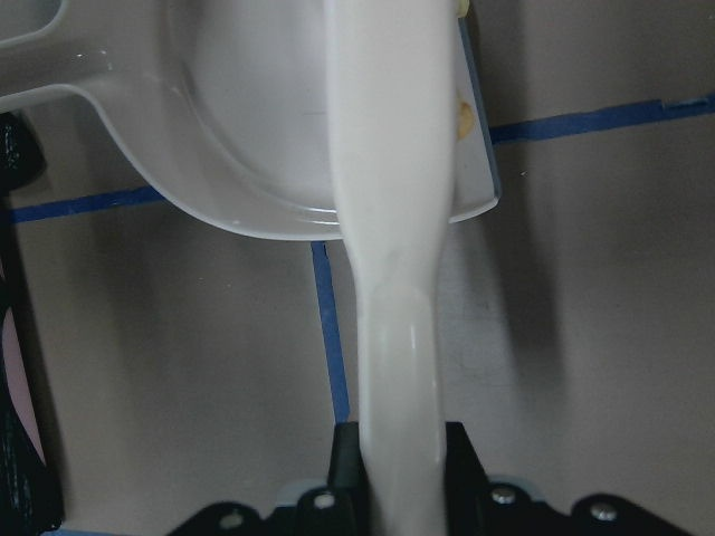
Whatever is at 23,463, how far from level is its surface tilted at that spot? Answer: around 74 deg
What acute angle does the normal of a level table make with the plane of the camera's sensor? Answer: around 72 deg
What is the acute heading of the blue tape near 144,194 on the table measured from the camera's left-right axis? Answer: around 8 deg
